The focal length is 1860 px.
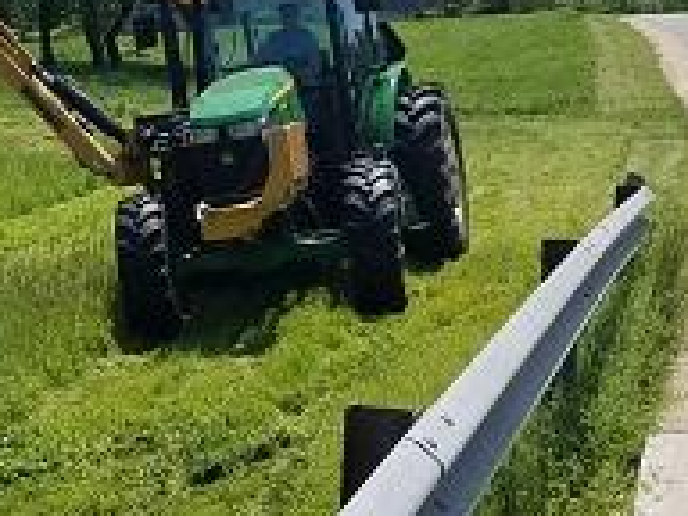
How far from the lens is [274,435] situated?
30.1 feet

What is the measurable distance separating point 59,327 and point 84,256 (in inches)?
98.3

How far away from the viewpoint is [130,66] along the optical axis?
60.1m

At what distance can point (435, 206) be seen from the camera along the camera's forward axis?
44.0 ft

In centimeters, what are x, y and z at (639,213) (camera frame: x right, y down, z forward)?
(148, -23, 955)

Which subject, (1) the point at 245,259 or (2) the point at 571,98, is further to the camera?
(2) the point at 571,98

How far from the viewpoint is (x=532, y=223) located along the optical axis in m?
15.2

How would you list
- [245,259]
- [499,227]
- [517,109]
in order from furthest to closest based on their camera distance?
[517,109]
[499,227]
[245,259]

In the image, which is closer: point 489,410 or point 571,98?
point 489,410

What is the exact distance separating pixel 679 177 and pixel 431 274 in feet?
23.3

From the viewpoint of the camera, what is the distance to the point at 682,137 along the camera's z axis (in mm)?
26078

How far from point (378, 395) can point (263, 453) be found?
0.76m

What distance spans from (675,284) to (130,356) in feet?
10.8

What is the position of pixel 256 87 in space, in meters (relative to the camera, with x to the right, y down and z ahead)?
(-0.58, -1.11, 12.17)

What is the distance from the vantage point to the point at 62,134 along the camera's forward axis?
44.1ft

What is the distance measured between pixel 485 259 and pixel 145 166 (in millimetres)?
2504

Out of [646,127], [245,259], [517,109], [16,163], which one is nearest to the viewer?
[245,259]

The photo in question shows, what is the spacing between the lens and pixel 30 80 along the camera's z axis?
13.5 meters

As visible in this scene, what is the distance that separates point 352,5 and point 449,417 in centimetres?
961

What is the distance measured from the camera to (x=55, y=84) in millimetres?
13683

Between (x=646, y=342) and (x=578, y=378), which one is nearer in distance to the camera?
(x=578, y=378)

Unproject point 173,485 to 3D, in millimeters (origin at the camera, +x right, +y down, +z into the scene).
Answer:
(-800, 1068, 8736)

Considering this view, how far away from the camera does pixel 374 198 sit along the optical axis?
1171cm
